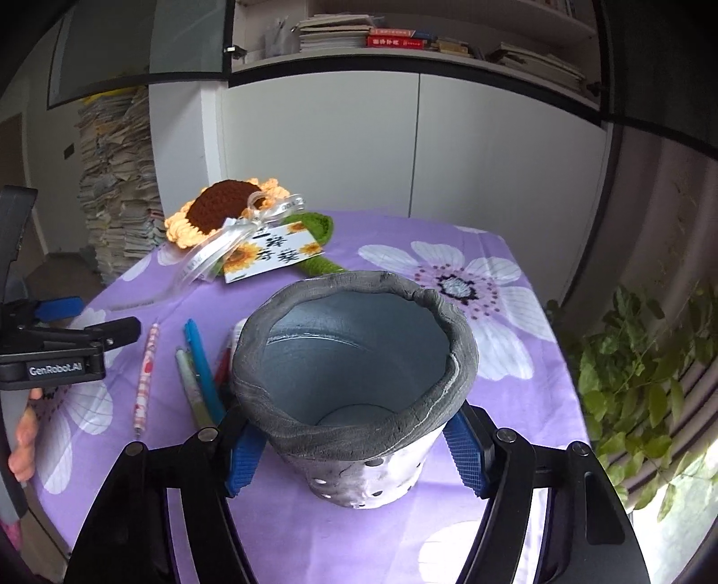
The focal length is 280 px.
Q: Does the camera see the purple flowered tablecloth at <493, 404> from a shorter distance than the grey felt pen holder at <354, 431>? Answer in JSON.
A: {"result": false}
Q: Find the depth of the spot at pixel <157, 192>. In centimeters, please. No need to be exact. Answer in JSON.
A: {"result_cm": 75}
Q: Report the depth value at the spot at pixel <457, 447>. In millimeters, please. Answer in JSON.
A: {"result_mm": 86}
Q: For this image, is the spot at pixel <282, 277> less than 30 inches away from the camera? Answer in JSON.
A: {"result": true}
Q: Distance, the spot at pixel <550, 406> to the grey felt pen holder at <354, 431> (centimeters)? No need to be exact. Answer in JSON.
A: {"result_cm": 20}
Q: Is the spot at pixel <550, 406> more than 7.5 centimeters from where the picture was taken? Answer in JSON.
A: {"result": true}
